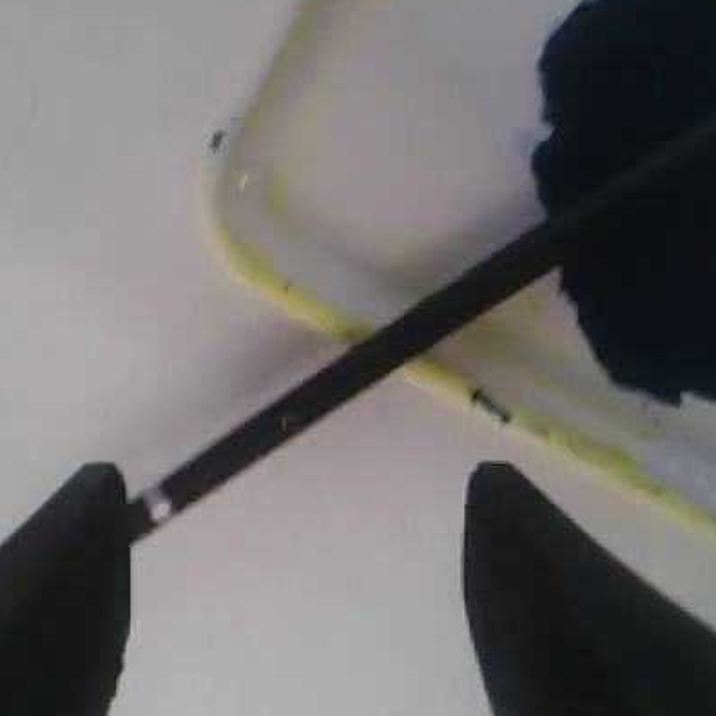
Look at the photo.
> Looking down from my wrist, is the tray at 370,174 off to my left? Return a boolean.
false
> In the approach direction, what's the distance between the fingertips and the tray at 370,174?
14.5 centimetres
